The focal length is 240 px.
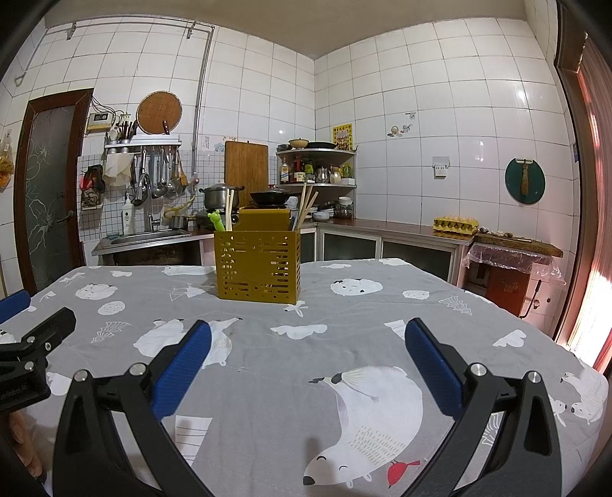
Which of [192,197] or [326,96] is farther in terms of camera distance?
[326,96]

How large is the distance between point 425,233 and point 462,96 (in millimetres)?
1216

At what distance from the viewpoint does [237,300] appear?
42.6cm

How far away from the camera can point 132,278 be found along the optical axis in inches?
18.92

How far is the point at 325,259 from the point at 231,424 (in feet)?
5.607

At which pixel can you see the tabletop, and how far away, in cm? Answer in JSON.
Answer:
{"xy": [268, 382], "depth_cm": 21.8}

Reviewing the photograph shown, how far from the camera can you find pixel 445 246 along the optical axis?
1126 millimetres

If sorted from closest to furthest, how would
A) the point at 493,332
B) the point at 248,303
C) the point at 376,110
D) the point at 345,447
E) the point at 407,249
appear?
the point at 345,447 → the point at 493,332 → the point at 248,303 → the point at 407,249 → the point at 376,110

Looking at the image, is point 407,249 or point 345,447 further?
point 407,249

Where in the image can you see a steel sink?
[149, 237]

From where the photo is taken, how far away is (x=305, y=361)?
25.8 centimetres

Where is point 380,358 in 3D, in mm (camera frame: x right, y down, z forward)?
(89, 131, 255)

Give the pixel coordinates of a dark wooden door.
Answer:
(46,187)

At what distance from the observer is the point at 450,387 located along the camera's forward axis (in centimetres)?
6.0

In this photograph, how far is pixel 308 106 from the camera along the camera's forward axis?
7.519 feet

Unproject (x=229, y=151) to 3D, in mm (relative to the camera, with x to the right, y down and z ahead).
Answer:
(-644, -829, 1774)

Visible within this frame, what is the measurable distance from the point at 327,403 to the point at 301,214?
339mm

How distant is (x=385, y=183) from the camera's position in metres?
1.947

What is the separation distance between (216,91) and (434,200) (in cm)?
202.8

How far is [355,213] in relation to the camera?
7.321 feet
